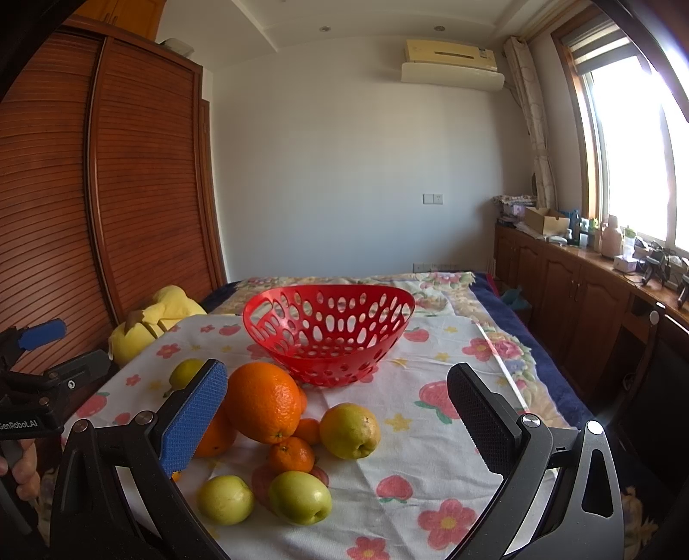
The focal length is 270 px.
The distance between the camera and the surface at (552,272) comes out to 1.21 metres.
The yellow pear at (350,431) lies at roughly 0.22 metres from the camera.
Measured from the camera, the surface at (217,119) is 1.96 metres away.
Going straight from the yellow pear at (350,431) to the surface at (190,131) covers 1.51 metres.
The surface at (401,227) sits 2.15 metres from the camera.
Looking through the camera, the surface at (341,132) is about 1.92 metres away.
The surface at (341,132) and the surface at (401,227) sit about 0.95 metres from each other.
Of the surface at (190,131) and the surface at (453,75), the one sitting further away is the surface at (453,75).
